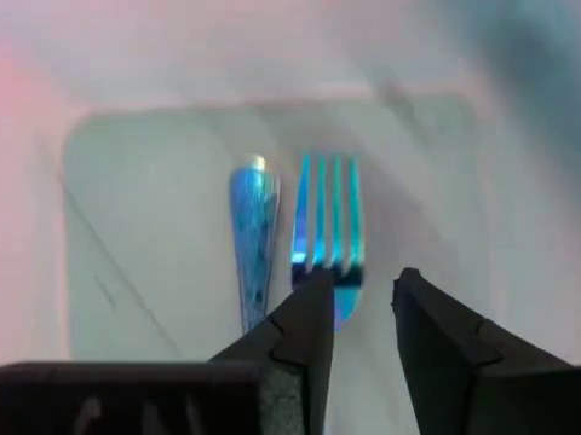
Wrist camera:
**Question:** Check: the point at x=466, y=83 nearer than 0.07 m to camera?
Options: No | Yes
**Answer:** No

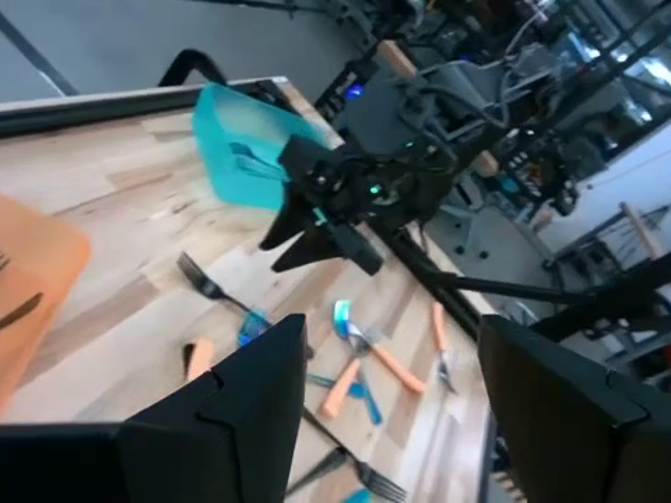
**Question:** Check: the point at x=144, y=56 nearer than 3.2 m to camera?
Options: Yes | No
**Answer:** Yes

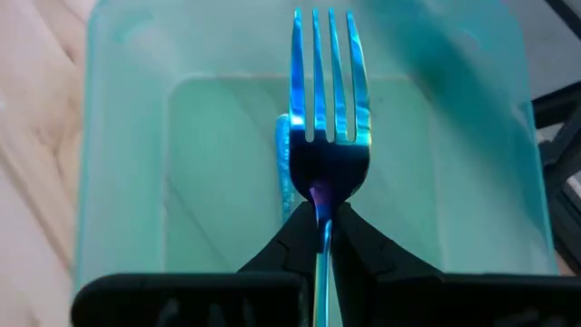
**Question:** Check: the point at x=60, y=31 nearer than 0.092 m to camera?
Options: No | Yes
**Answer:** No

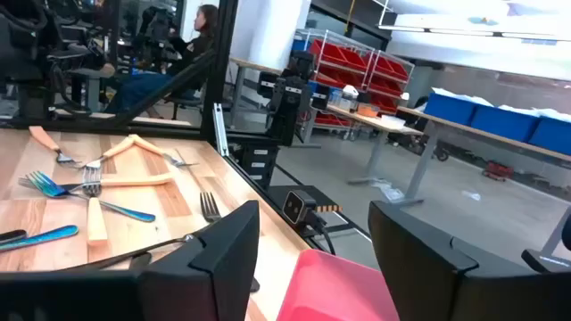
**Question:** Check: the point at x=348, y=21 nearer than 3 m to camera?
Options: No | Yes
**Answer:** No

